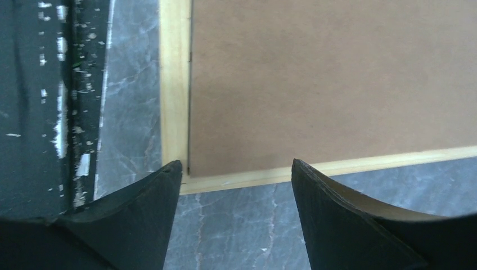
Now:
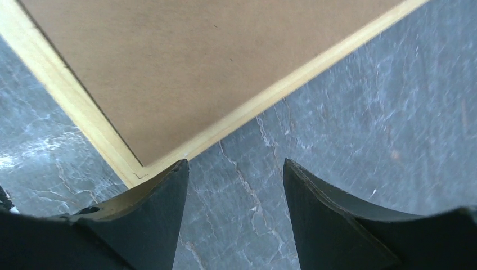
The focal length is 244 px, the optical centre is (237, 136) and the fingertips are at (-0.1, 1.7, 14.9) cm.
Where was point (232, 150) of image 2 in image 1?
[280, 194]
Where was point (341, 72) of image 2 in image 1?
[390, 171]
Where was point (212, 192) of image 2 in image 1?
[244, 220]
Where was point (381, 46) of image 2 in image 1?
[428, 166]
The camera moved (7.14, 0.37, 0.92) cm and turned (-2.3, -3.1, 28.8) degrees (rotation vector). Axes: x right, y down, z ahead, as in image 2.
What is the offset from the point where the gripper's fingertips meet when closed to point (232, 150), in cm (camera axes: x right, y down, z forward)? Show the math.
Same point in image 1: (280, 194)
Lens distortion: small
Corrected for the turn = (280, 194) rotated by (2.3, 3.1, -28.8) degrees = (313, 154)
Disparity in x = 313 - 232 = 81 px
Pixels from centre = 313 - 237 = 76 px
Depth = (focal length · move right - pixels from centre · move ahead) / disparity = (244 · 7.14 - 76 · 0.92) / 81 = (1742.16 - 69.92) / 81 = 1672.24 / 81 = 20.6 cm
Right of the camera = (x - centre x) · depth / focal length = (232 - 237) · 20.6 / 244 = -0.4 cm
Down from the camera = (y - centre y) · depth / focal length = (150 - 136) · 20.6 / 244 = 1.2 cm
From the fingertips = (right, down, depth) - fingertips = (-0.4, 1.2, 20.6) - (-0.1, 1.7, 14.9) = (-0.3, -0.5, 5.7) cm
Would closing now pinch that exact spot? no
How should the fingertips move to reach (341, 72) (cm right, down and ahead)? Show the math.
Same point in image 1: (390, 171)
Lens distortion: small
Corrected for the turn = (390, 171) rotated by (2.3, 3.1, -28.8) degrees = (404, 78)
Disparity in x = 404 - 341 = 63 px
Pixels from centre = 404 - 237 = 167 px
Depth = (focal length · move right - pixels from centre · move ahead) / disparity = (244 · 7.14 - 167 · 0.92) / 63 = (1742.16 - 153.64) / 63 = 1588.52 / 63 = 25.2 cm
Right of the camera = (x - centre x) · depth / focal length = (341 - 237) · 25.2 / 244 = 10.7 cm
Down from the camera = (y - centre y) · depth / focal length = (72 - 136) · 25.2 / 244 = -6.6 cm
From the fingertips = (right, down, depth) - fingertips = (10.7, -6.6, 25.2) - (-0.1, 1.7, 14.9) = (10.8, -8.3, 10.3) cm
Would closing now pinch that exact spot? no
